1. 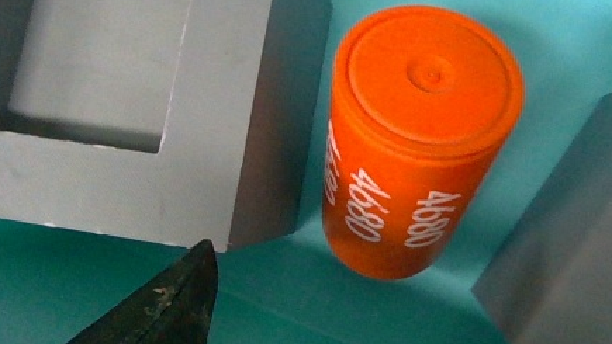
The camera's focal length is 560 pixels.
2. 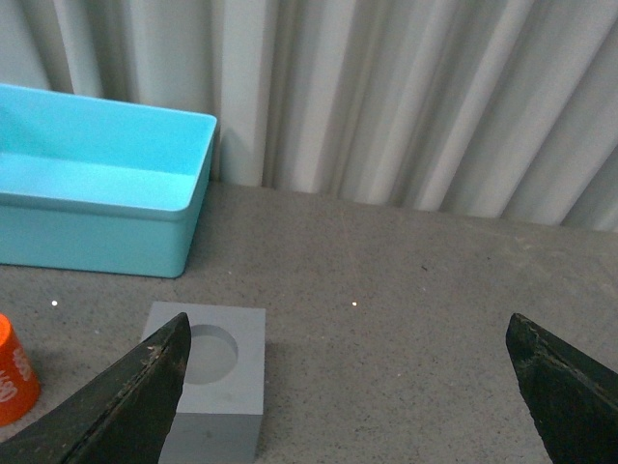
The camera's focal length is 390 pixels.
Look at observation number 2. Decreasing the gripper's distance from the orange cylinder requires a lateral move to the left.
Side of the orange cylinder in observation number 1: right.
